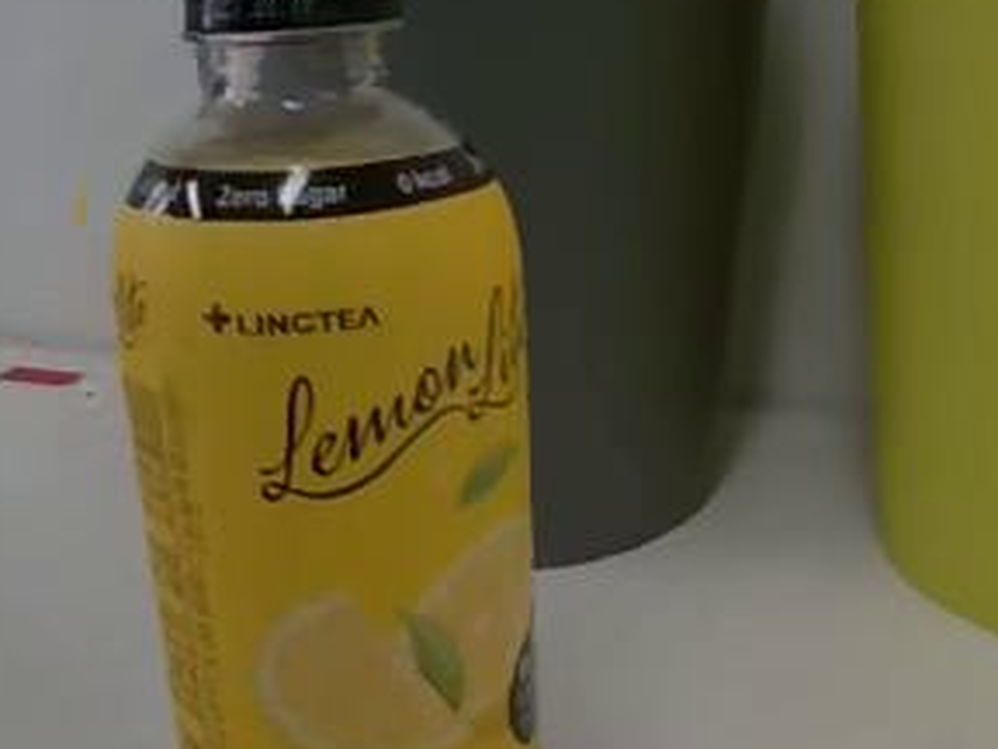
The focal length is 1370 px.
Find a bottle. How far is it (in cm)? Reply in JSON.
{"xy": [320, 345], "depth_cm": 18.1}
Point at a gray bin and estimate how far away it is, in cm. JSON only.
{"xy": [597, 5], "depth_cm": 36.3}
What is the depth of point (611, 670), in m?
0.38
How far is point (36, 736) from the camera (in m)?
0.36
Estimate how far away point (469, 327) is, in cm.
19.0
